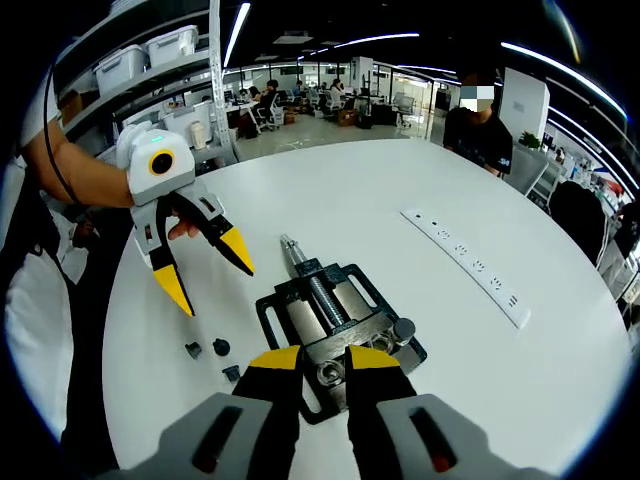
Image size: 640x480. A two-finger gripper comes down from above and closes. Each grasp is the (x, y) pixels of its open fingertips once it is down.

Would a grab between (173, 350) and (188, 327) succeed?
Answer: No

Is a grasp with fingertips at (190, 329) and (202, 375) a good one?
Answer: Yes

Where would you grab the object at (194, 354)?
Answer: [[187, 365], [204, 337]]

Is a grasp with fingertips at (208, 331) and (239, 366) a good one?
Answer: No

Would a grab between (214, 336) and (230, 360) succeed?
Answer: Yes

